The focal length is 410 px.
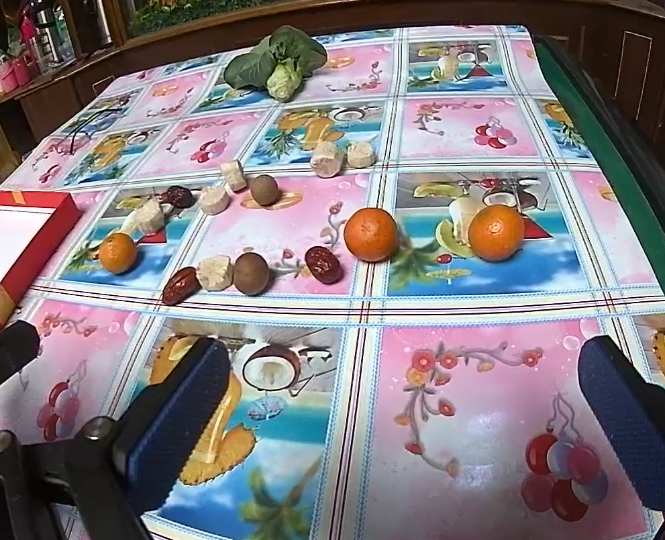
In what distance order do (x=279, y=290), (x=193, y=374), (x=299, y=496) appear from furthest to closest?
(x=279, y=290), (x=299, y=496), (x=193, y=374)

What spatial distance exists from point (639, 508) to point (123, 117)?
72.8 centimetres

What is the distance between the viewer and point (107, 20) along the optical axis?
124.7 centimetres

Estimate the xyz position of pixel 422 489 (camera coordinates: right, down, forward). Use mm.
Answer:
(35, 97, 159)

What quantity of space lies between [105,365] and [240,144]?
263 millimetres

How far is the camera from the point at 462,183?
301 millimetres

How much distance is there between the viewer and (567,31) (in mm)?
994

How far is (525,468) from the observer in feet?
0.502

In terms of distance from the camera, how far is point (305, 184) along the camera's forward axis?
33.5 cm

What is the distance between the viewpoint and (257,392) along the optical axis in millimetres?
212

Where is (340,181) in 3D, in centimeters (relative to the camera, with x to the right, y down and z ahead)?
(0.6, -7.1, 33.0)

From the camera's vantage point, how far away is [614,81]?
1.061 metres

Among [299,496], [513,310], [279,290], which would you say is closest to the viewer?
[299,496]

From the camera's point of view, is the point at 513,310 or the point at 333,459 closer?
the point at 333,459

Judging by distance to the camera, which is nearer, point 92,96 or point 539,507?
point 539,507

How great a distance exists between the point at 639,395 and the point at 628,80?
1.454m

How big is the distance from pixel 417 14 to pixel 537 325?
47.01 inches

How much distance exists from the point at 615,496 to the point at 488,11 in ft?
4.261

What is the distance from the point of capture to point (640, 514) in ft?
0.387

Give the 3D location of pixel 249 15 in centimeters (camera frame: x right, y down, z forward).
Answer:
(-30.2, -80.9, 114.4)

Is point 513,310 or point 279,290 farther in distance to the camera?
point 279,290

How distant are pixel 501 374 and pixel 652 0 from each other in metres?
1.546

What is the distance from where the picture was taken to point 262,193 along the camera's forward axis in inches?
12.38
